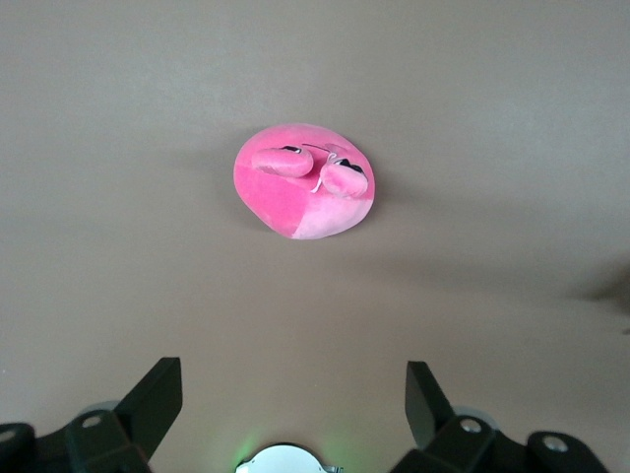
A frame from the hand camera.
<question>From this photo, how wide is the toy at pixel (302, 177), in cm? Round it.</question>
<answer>17cm</answer>
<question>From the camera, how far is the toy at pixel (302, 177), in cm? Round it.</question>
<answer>42cm</answer>
